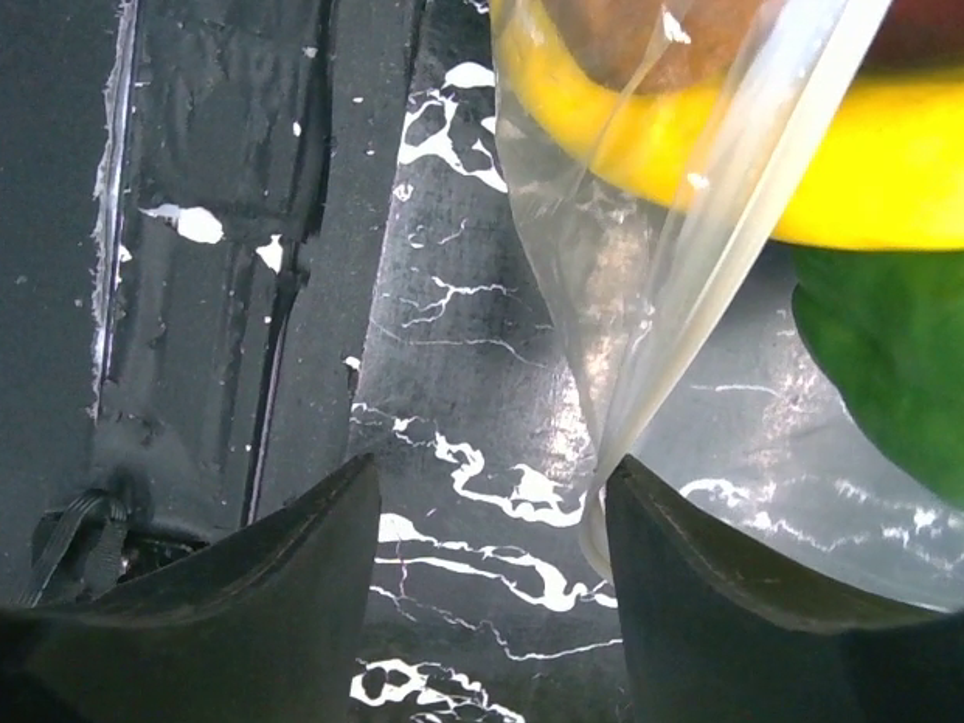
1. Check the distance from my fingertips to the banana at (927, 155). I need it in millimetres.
102mm.
